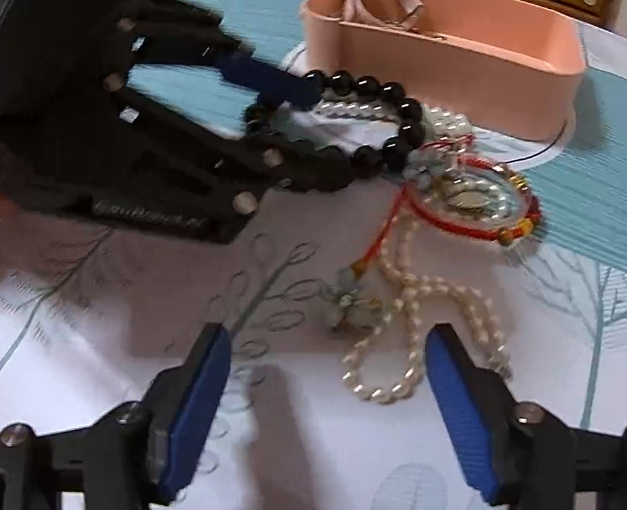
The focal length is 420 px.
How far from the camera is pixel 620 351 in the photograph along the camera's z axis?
0.426ft

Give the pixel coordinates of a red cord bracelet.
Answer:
[476,190]

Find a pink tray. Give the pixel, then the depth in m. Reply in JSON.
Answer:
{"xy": [462, 61], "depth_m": 0.192}

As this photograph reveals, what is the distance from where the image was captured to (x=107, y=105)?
10.8 cm

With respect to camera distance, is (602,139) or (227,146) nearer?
(227,146)

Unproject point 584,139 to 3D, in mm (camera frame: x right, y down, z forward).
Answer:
(168, -69, 211)

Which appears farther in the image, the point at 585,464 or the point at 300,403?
the point at 300,403

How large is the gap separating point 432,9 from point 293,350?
288 millimetres

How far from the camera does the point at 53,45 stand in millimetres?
73

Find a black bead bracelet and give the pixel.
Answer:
[408, 116]

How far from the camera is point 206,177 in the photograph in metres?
0.123

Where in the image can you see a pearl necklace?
[414,309]

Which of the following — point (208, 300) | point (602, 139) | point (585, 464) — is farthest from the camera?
point (602, 139)

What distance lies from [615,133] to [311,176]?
8.37 inches

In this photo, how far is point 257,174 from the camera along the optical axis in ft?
0.457

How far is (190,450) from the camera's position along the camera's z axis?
77mm

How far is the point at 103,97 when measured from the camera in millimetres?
108

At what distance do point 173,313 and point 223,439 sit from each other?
5.4 cm

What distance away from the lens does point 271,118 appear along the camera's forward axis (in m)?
0.222

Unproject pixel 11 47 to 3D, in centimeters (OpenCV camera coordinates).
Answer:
(-7.1, -4.6, 6.8)

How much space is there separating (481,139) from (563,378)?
0.453ft
